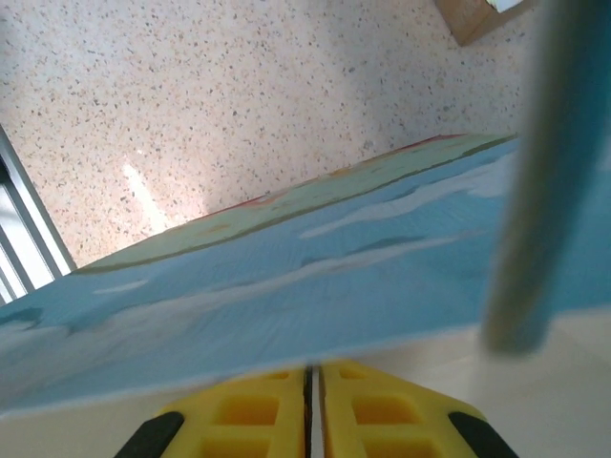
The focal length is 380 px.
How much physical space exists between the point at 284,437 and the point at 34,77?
1.289 ft

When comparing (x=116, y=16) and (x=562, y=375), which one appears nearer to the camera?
(x=562, y=375)

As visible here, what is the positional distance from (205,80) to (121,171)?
0.355 ft

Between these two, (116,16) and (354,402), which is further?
(116,16)

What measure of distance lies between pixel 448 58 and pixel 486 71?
3.3 cm

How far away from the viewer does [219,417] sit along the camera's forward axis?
0.064 metres

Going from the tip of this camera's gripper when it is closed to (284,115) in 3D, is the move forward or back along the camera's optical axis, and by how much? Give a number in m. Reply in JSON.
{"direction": "forward", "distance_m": 0.225}

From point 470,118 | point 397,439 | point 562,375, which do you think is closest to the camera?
point 397,439

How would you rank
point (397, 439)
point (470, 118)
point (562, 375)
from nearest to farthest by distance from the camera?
point (397, 439)
point (562, 375)
point (470, 118)

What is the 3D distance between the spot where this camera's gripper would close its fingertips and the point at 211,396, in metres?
0.032

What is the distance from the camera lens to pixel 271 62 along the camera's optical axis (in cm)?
31.5

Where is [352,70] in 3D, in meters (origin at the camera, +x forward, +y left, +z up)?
(0.312, -0.038, 0.137)

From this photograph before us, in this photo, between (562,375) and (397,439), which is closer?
(397,439)

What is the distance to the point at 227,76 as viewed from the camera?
0.317m

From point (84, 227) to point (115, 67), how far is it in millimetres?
143

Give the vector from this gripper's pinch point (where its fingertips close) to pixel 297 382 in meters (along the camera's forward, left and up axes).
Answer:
(-0.020, 0.003, 0.005)

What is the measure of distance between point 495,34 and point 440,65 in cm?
5.0

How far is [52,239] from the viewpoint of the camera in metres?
0.333

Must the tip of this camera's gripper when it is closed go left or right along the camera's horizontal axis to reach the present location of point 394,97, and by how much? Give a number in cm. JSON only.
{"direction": "right", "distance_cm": 7.2}

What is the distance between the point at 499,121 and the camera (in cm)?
31.0

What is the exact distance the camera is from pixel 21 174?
1.085 feet

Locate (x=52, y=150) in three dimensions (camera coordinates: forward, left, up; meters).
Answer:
(0.328, 0.226, 0.073)

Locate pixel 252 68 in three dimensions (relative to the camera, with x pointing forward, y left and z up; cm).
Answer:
(31.6, 4.6, 14.0)

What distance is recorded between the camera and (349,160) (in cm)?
31.9

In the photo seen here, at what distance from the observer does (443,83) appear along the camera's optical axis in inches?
12.20

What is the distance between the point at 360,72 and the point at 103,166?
9.34 inches

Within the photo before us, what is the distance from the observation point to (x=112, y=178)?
32.8 cm
